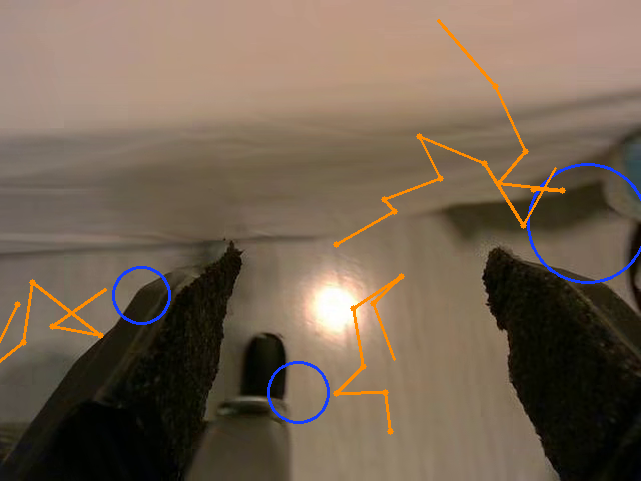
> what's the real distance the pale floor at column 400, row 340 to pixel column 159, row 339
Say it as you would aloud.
twenty-four inches
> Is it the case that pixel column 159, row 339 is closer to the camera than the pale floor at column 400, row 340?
yes
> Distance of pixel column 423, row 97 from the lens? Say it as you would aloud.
eight inches
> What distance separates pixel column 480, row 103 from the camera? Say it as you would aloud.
nine inches
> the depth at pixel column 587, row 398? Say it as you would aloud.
three inches
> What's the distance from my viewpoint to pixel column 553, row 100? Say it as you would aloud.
nine inches
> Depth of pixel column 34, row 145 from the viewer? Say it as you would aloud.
eight inches
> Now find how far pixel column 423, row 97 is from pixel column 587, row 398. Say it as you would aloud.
seven inches
